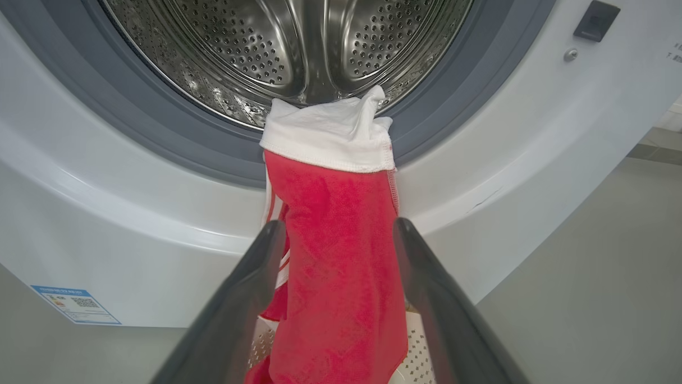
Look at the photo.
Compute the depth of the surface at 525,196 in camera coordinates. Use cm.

Depth: 23.9cm.

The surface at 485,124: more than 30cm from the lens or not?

no

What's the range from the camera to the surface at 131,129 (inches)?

Its depth is about 8.7in.

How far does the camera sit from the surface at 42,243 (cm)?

Depth: 24.9cm.

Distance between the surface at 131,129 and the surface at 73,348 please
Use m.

Just about 0.364m.

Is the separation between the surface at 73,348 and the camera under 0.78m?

yes

